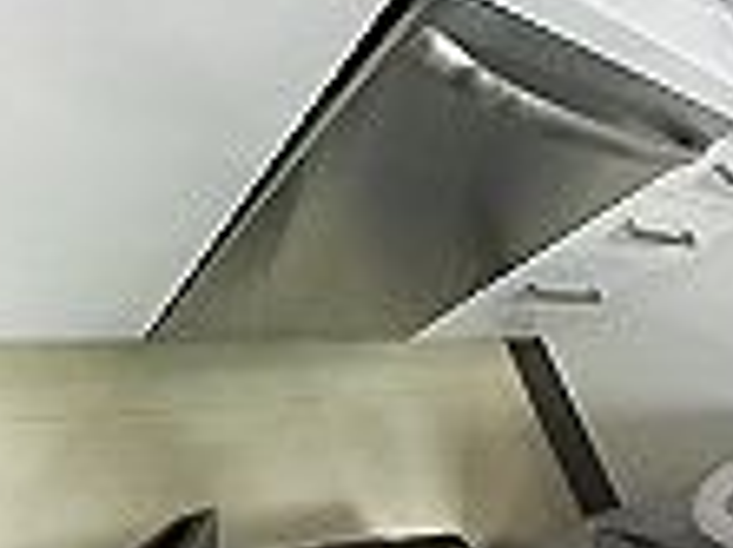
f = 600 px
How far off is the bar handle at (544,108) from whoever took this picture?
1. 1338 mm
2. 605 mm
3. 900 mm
2.
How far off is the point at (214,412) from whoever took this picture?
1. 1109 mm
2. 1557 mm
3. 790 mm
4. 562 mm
1.
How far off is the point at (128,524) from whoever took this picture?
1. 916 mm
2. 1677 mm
1.
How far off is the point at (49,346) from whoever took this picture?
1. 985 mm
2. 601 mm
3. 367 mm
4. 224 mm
1.
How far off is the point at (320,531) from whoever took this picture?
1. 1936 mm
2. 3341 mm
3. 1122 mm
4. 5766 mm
3.
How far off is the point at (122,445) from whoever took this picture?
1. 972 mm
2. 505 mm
1.
